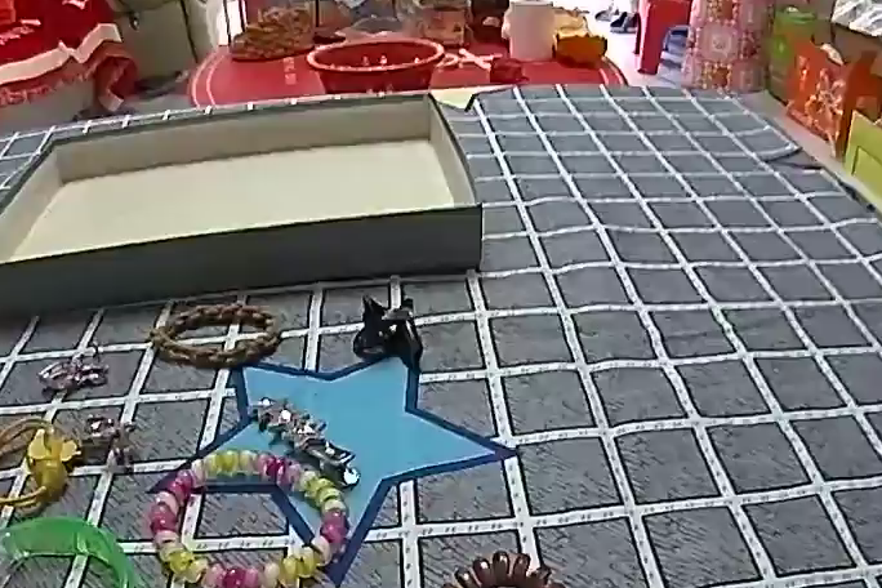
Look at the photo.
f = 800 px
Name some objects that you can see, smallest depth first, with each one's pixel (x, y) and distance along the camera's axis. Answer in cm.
1. silver hair clip: [304, 433], 29.5 cm
2. silver hair clip: [102, 439], 30.0 cm
3. silver hair clip: [61, 377], 34.3 cm
4. brown braided bracelet: [166, 339], 35.4 cm
5. green cardboard box: [789, 27], 215.8 cm

